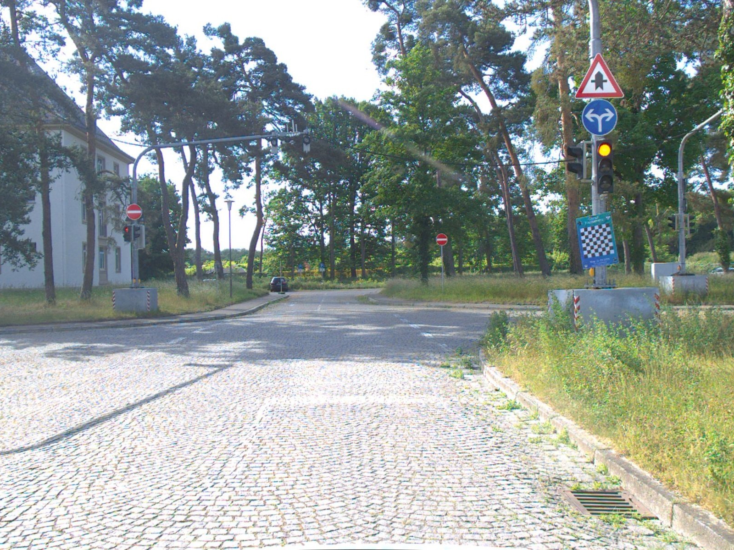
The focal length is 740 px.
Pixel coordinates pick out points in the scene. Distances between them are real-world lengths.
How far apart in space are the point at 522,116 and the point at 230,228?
1718 cm

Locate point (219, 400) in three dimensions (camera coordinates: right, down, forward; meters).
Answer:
(-1.84, 1.49, 9.19)

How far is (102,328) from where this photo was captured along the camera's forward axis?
78.5 feet

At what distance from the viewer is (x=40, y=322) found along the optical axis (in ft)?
82.7

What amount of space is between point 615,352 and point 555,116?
86.5 feet

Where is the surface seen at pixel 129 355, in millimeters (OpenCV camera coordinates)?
(-4886, 1577, 15150)

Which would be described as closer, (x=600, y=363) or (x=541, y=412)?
(x=541, y=412)

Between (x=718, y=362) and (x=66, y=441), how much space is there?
23.5 feet

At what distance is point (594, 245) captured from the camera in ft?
149

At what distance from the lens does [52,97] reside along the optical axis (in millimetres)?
27980

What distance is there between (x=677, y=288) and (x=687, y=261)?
1491mm

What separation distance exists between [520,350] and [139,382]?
5.71 meters

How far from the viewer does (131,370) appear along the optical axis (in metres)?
12.7

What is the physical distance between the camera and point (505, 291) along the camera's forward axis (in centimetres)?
3447

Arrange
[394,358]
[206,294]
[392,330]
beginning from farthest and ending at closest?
[206,294]
[392,330]
[394,358]

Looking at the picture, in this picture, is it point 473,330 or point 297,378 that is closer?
point 297,378

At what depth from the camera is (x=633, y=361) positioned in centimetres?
862

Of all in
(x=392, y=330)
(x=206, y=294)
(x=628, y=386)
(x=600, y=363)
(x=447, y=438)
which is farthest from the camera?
(x=206, y=294)

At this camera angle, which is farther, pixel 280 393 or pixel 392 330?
pixel 392 330

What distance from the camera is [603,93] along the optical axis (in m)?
12.6

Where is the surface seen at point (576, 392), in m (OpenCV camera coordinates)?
(2.26, 1.20, 8.01)

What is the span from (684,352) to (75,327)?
20535 millimetres

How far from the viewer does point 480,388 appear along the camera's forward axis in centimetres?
1019
